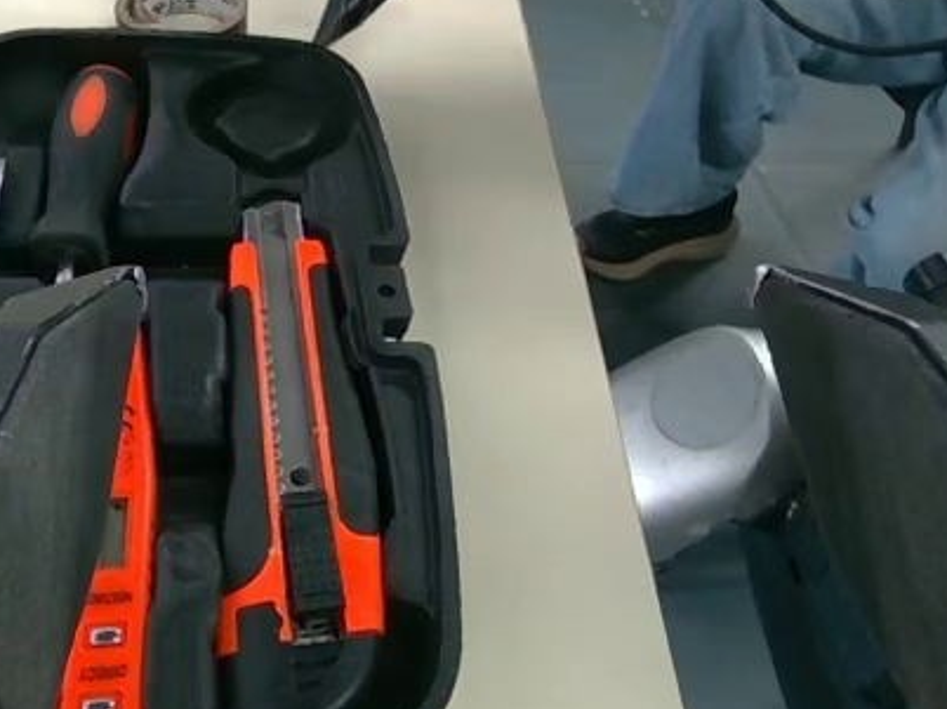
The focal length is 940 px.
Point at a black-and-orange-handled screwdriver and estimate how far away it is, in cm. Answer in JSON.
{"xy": [307, 601], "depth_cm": 20.1}
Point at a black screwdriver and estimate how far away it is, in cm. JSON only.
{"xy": [90, 149], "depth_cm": 28.5}
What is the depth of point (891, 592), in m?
0.077
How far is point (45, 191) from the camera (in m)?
0.282
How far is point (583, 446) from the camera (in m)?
0.265
